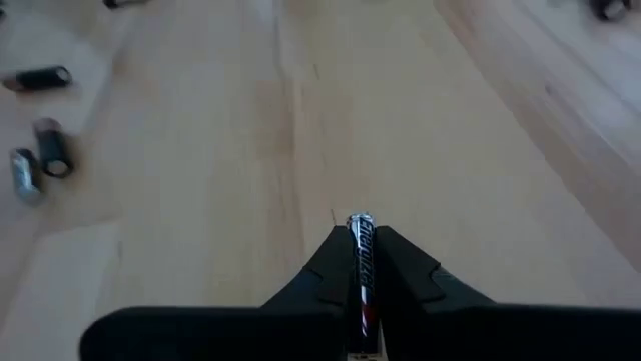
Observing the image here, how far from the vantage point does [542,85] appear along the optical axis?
17.1 centimetres

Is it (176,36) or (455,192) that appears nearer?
(455,192)

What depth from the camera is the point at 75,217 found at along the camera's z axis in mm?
167

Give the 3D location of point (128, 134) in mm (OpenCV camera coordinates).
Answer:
(-121, -30, 202)

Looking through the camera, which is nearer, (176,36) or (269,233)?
(269,233)

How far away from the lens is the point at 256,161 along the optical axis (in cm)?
17.0

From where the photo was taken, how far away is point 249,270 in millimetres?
134

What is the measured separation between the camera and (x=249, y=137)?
18.2 centimetres

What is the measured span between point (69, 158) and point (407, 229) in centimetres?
19.7

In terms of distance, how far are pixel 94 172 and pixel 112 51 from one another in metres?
0.15

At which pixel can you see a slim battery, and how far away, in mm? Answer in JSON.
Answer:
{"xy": [362, 270], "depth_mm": 92}

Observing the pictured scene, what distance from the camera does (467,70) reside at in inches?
7.37

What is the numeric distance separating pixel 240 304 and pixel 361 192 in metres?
0.07

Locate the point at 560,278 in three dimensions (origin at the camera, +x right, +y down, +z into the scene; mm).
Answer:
(83, 34, 113)

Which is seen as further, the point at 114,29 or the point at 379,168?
the point at 114,29

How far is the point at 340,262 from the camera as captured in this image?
78 millimetres

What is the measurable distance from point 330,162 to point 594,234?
0.361ft

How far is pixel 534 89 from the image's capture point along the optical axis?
17.0 cm
